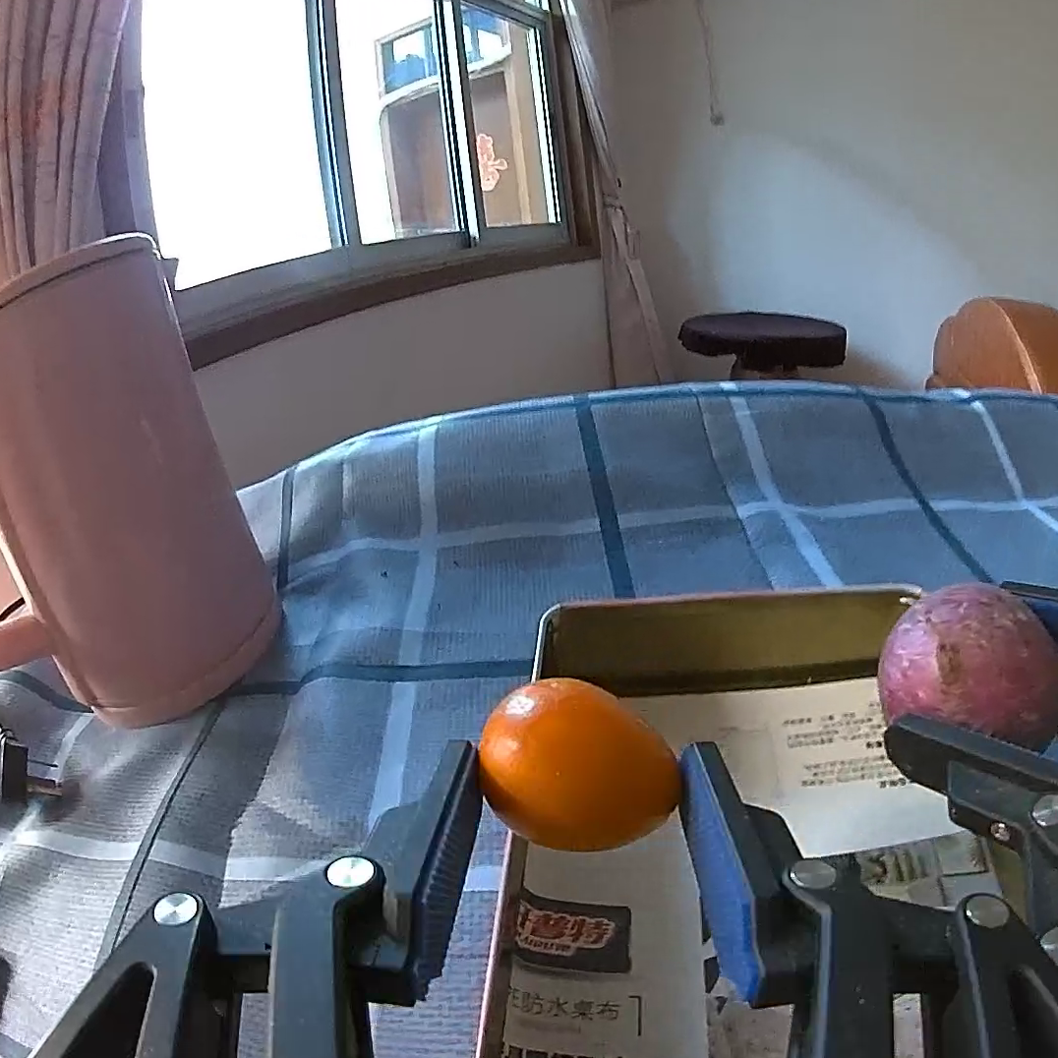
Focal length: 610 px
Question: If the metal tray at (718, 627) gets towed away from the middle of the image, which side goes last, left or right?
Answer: left

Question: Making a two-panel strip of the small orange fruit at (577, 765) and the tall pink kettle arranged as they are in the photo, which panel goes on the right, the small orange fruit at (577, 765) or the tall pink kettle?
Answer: the small orange fruit

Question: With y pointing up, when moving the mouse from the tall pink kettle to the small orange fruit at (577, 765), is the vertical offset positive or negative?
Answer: negative

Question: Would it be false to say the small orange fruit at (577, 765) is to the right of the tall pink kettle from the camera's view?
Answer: no

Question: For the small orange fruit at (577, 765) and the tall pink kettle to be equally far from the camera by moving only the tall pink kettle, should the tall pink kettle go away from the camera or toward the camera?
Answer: toward the camera

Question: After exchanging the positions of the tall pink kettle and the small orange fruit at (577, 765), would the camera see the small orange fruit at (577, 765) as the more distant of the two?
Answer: yes

